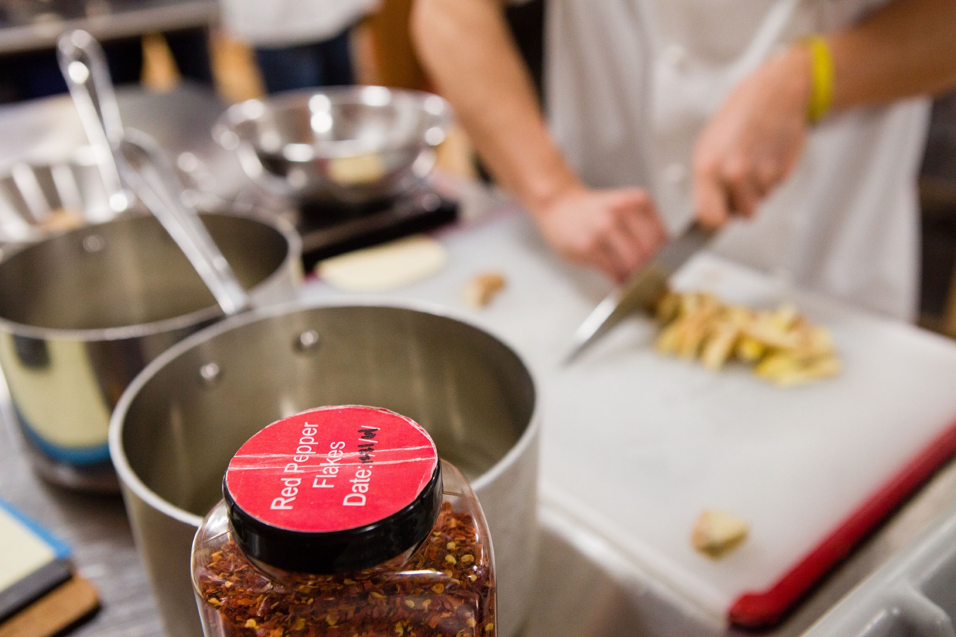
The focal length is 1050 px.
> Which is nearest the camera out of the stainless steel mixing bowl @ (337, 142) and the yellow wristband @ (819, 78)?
the yellow wristband
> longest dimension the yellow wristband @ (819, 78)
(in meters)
about 0.064 meters
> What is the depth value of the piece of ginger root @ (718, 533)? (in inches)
about 21.6 inches
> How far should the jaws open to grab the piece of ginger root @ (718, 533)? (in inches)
about 1.2 inches
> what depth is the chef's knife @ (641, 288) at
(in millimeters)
about 748 millimeters
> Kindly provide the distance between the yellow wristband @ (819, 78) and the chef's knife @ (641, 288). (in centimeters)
about 22.5 centimeters
